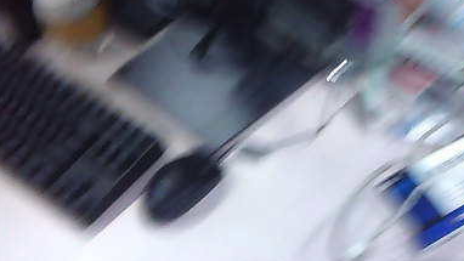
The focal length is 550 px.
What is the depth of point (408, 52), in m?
0.796
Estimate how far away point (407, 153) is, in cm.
74.2
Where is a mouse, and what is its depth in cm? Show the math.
Position in the image: (181, 185)
Edges: (145, 215), (212, 156)
Apparent size = √((212 - 145)² + (215 - 156)²) = 89 px
Actual size ≈ 10.5 cm
Distance from the camera = focal length · actual size / apparent size = 550 · 10.5 / 89 = 64.9 cm
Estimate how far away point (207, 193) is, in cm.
68.5
